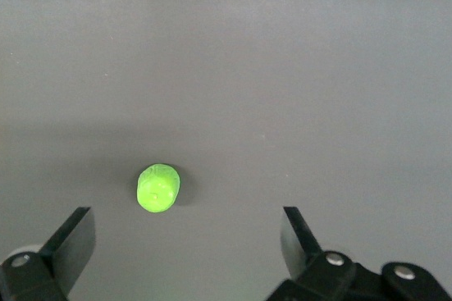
The apple measures 7.3 cm across.
From where the picture was taken, the apple is about 50.9 cm away.
